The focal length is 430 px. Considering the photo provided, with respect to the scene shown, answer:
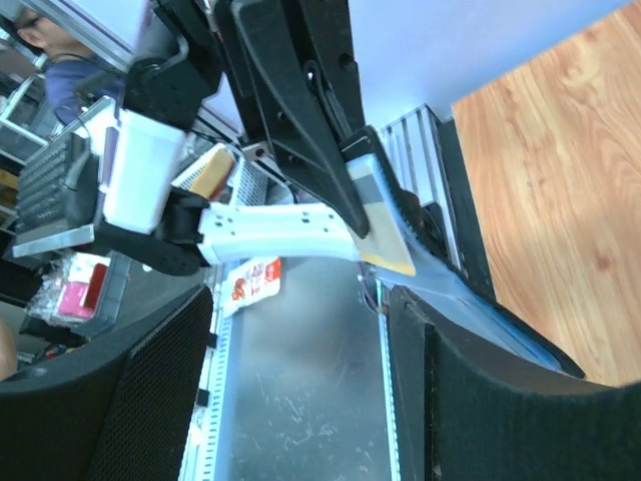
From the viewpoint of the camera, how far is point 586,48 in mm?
570

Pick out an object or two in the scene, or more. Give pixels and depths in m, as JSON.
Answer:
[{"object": "beige card", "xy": [381, 238], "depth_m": 0.220}]

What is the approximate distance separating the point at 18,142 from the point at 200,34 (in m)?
4.296

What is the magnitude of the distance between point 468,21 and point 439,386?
0.657 m

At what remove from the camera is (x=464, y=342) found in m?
0.092

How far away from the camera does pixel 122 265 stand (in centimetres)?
355.5

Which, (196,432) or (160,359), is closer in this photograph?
(160,359)

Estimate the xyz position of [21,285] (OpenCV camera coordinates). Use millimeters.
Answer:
(-2625, 390, 3741)

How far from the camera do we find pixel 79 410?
63mm

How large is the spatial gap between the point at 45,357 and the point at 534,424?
470.6 centimetres

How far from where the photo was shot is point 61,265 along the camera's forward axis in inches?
141.76

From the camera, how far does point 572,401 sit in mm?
42

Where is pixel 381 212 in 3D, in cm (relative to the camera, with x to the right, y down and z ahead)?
(2.9, -1.3, 21.0)

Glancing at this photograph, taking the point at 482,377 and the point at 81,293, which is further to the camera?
the point at 81,293

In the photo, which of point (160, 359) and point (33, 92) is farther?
point (33, 92)

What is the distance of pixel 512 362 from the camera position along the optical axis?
0.082m

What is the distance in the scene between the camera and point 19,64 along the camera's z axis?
0.581 meters

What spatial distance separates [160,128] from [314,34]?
0.193 meters
